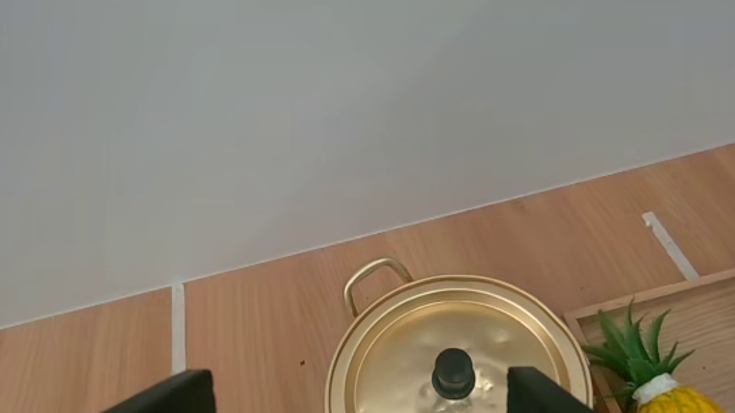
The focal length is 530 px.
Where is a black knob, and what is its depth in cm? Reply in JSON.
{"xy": [454, 378], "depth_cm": 31.7}
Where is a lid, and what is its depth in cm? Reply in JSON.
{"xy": [417, 371], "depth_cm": 34.6}
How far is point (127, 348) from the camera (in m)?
0.461
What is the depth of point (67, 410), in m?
0.430
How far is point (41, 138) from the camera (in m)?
0.352
